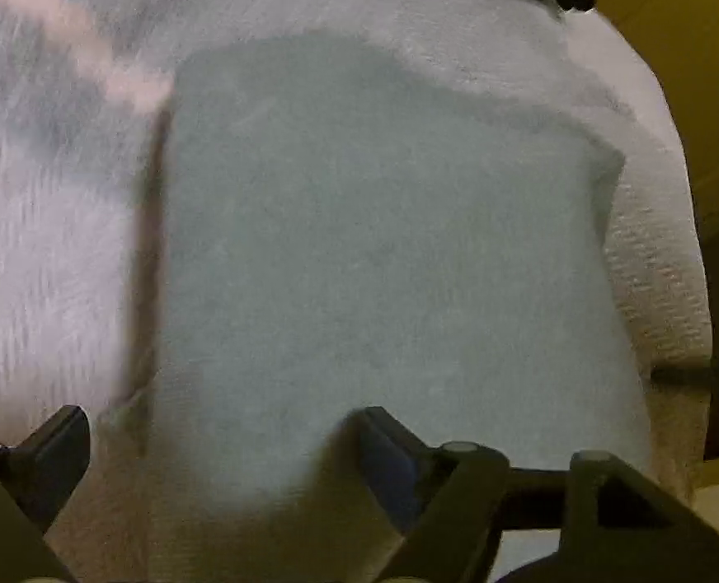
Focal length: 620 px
What's the range from the camera to point <589, 62>, in inches? No need to be exact. -> Roughly 21 inches
whether point <112, 179> is farther from the viewer than point <665, 170>
Yes or no? -> No
Report the depth value at point <92, 215>. Use inches. No need to be exact. -> Roughly 9 inches
I want to know how far point <688, 76> is from the camera. Use inches. No need to be exact. -> Roughly 54 inches
